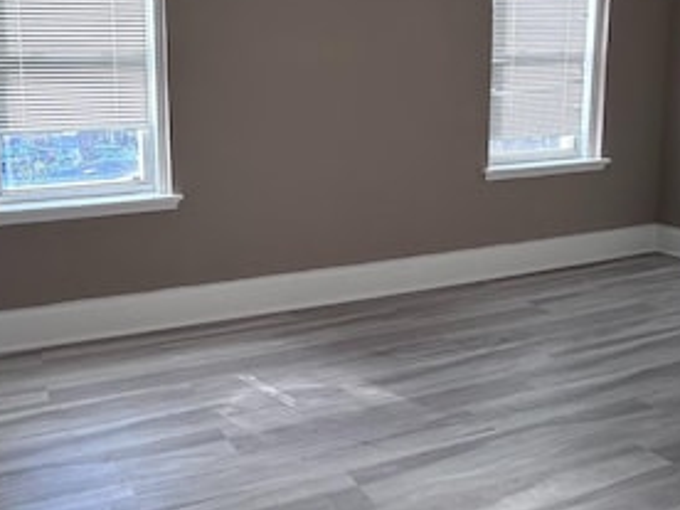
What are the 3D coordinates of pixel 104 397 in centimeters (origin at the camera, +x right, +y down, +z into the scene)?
(-99, 58, 254)

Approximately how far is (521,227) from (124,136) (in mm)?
2682

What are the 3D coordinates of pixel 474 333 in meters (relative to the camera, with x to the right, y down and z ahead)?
(0.61, 0.36, 3.49)

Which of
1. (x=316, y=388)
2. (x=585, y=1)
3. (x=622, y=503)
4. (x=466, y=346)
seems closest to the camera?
(x=622, y=503)

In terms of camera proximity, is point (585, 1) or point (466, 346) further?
point (585, 1)

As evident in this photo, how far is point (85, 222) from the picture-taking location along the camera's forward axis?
2.90 m

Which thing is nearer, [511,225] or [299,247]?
[299,247]

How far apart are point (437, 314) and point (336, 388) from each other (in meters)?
1.09

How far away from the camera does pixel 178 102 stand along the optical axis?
9.80 feet

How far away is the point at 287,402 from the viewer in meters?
2.65

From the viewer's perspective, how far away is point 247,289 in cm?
346

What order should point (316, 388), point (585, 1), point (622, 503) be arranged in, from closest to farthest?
point (622, 503) < point (316, 388) < point (585, 1)

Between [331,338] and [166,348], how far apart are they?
32.5 inches

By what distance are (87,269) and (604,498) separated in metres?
2.23

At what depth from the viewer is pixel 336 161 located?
358 cm

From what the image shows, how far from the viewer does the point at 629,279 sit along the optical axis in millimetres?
4490

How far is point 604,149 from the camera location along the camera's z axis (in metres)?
4.72

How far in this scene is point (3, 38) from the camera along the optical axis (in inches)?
97.3

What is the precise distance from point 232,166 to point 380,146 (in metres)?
0.93

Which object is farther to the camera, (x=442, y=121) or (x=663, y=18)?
(x=663, y=18)

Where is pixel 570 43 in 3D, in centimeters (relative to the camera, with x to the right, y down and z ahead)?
(144, -143, 437)

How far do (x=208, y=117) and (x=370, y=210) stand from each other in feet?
3.81

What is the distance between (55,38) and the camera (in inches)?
102
